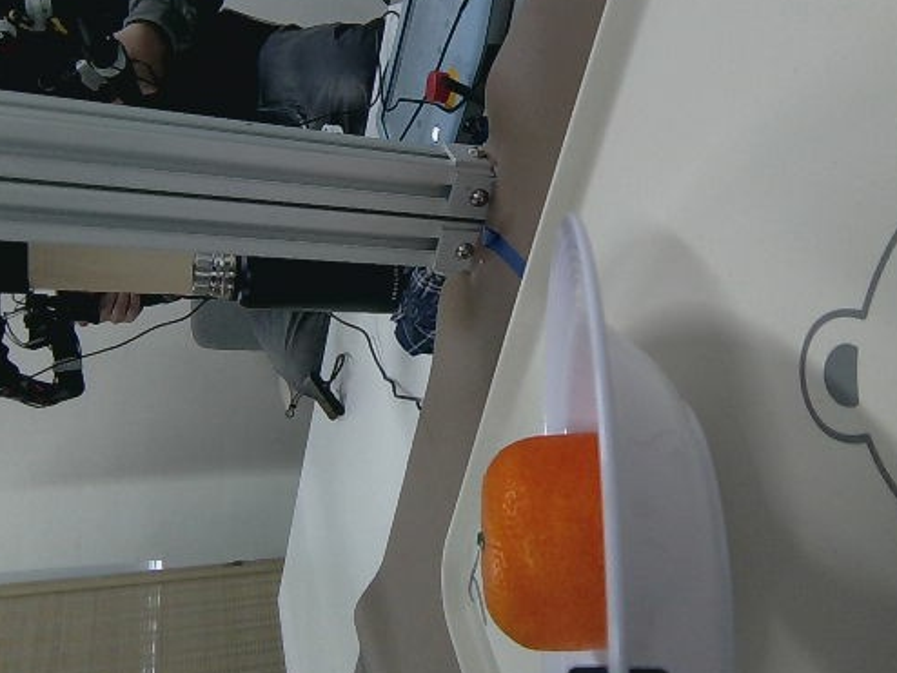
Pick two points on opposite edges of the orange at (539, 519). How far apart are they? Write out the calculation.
Physical size ≈ 5.5 cm
Edges: (536, 438), (546, 650)
Apparent size = sqrt((546 - 536)^2 + (650 - 438)^2) = 212 px
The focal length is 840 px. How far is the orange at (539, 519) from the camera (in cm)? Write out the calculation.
Depth = focal length * physical size / apparent size = 840 * 5.5 / 212 = 21.8 cm
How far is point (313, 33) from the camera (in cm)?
127.7
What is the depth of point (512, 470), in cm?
22.9
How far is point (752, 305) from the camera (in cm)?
26.3
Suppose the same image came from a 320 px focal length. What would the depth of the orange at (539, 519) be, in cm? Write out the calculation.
Depth = focal length * physical size / apparent size = 320 * 5.5 / 212 = 8.3 cm
